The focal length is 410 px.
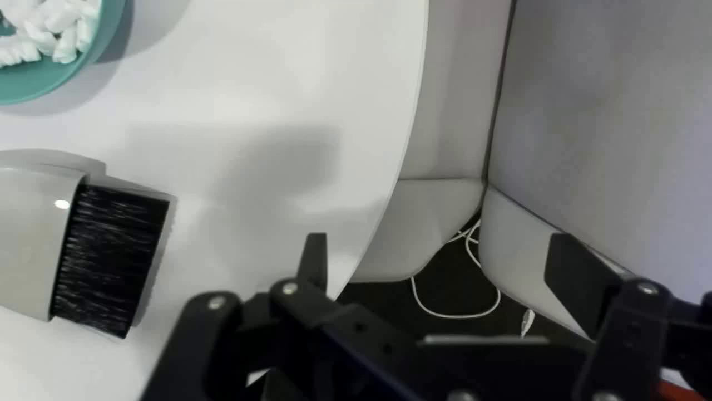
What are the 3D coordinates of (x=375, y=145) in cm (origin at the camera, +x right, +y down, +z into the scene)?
(1.2, -4.5, 32.1)

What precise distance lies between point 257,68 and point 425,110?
0.953ft

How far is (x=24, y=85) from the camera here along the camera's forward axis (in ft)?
0.87

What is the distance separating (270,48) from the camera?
294 mm

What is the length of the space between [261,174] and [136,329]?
0.641 feet

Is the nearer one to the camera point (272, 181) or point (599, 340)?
point (599, 340)

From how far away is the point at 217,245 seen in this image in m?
0.35

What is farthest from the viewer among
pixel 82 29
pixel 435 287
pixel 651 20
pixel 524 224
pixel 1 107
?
pixel 435 287

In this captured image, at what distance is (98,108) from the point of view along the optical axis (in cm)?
30.4

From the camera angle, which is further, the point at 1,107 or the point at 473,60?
the point at 473,60

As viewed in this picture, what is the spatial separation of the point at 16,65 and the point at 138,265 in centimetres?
16.4

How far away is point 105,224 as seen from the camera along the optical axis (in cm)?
32.2

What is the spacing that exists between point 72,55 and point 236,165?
12.7 centimetres

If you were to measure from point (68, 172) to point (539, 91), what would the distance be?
1.557ft

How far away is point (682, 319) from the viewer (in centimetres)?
11.1

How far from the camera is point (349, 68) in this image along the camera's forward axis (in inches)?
11.81

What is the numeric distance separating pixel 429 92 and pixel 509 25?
128 mm

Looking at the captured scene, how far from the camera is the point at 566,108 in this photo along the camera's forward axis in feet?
1.46

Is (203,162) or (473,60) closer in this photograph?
(203,162)

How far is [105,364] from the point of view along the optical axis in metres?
0.39

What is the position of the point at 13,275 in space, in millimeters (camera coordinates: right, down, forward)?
(-278, 59, 329)

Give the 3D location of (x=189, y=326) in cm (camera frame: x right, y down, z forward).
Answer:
(-4.1, 3.0, 9.8)

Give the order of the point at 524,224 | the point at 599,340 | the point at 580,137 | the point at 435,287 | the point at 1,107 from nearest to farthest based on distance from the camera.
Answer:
1. the point at 599,340
2. the point at 1,107
3. the point at 580,137
4. the point at 524,224
5. the point at 435,287
